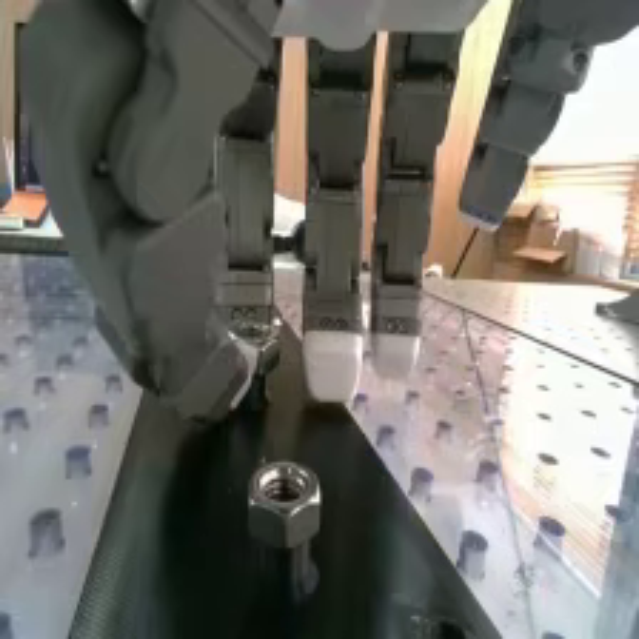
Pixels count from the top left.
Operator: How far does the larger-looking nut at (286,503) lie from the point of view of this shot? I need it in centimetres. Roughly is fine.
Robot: 7 centimetres or so.
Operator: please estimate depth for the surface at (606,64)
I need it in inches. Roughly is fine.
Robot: Its depth is about 119 inches.
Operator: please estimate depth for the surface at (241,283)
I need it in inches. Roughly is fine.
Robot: The camera is 6 inches from the surface at (241,283).
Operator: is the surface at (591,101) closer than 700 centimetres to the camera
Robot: yes
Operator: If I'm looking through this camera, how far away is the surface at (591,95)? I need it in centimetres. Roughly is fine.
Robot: I'd say 305 centimetres.
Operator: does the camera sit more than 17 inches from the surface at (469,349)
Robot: no
